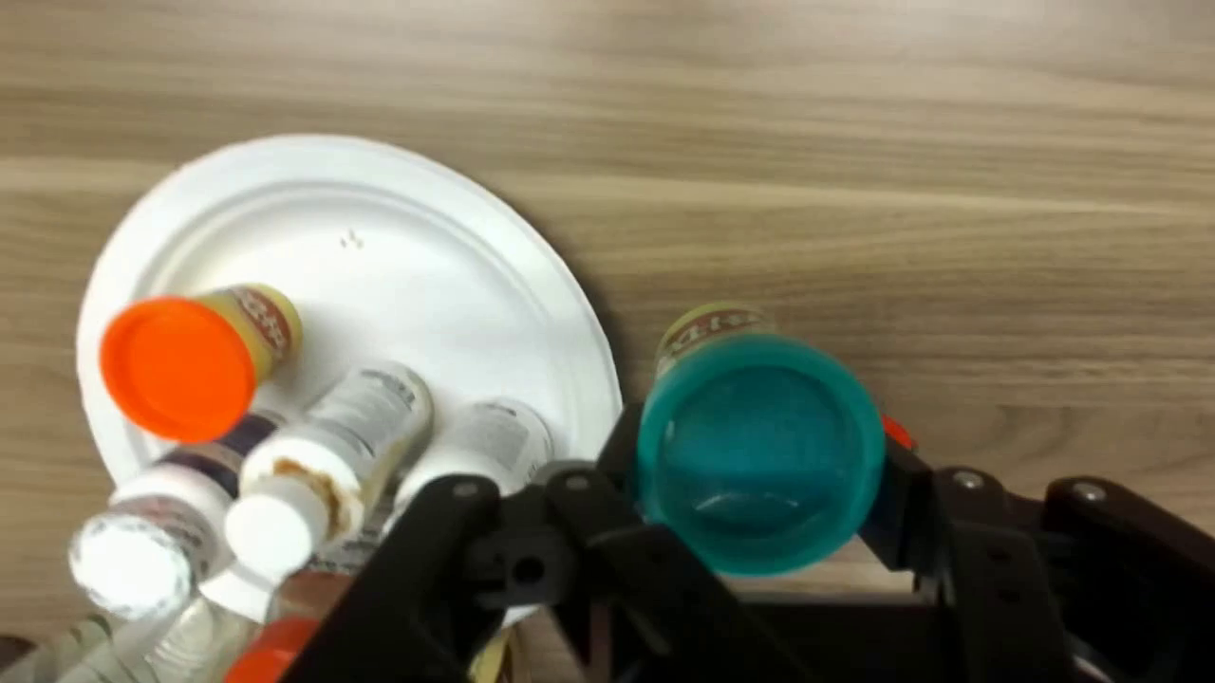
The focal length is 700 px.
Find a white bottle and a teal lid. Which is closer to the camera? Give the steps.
White bottle: at (318, 470), depth ≈ 22.0 cm
Teal lid: at (761, 442), depth ≈ 15.9 cm
Comparison: 15.9 < 22.0
Closer to the camera: teal lid
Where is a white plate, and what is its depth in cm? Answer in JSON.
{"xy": [423, 278], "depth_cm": 27.8}
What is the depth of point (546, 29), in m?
0.25
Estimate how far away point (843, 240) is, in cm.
26.2
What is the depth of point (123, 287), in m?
0.26
